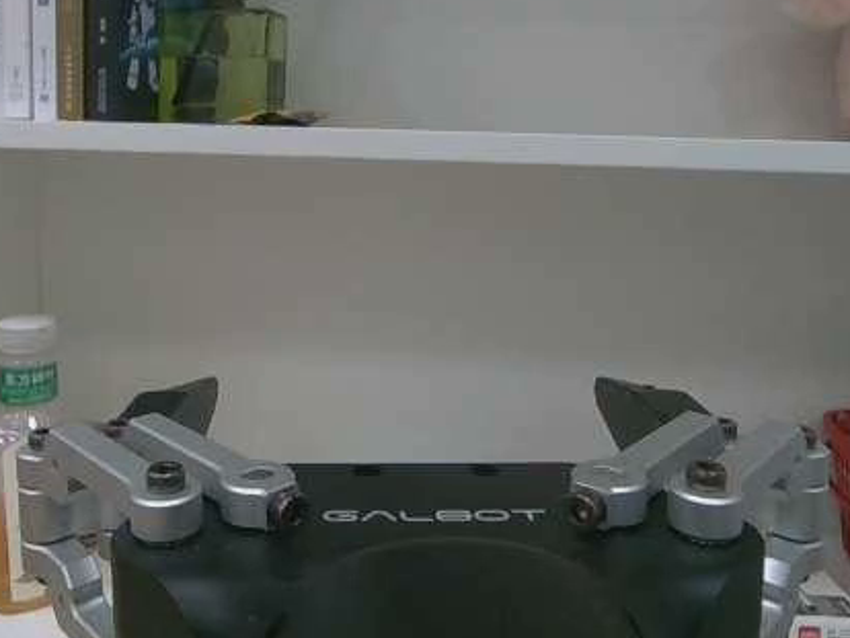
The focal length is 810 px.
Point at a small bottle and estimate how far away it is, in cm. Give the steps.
Location: (23, 339)
Endpoints: (12, 612), (24, 317)
Size in pixels = sqrt((24 - 12)^2 + (612 - 317)^2) = 295 px
Actual size ≈ 20.6 cm
Distance = focal length * actual size / size in pixels = 810 * 20.6 / 295 = 56.6 cm
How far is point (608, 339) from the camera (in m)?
0.724
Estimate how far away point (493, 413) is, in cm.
74.2
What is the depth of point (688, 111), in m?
0.698
